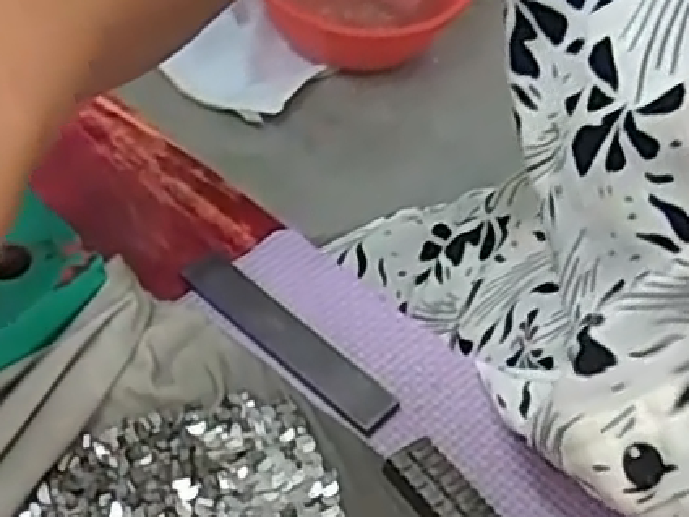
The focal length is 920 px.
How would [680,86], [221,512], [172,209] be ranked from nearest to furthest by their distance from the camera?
1. [680,86]
2. [221,512]
3. [172,209]

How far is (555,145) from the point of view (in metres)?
0.308

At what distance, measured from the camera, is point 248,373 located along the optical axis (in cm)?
33.4

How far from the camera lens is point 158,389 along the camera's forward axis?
0.318 meters

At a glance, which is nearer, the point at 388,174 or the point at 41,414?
the point at 41,414

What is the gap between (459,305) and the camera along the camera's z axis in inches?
17.94

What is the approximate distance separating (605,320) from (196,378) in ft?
0.461

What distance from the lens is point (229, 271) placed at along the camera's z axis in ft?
1.191

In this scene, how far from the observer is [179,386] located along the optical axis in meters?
0.320

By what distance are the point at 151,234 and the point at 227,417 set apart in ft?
0.338

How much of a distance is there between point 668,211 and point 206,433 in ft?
0.532

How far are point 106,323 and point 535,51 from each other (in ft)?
0.554

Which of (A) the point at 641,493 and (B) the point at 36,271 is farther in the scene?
(B) the point at 36,271

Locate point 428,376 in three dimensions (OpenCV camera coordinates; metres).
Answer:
(0.031, 0.045, 0.349)

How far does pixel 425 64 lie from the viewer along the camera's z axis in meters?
1.580

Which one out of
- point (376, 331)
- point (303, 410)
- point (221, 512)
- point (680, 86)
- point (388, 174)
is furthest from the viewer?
point (388, 174)

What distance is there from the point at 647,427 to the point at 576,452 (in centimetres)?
2.3

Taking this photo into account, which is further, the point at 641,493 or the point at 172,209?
the point at 172,209

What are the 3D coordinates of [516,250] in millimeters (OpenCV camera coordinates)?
(76, -3, 423)

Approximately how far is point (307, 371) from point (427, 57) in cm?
130.1

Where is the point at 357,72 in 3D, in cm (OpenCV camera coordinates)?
(1.9, -30.6, 156.8)

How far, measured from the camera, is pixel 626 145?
26.9cm

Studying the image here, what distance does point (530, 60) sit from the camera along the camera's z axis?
1.032 feet
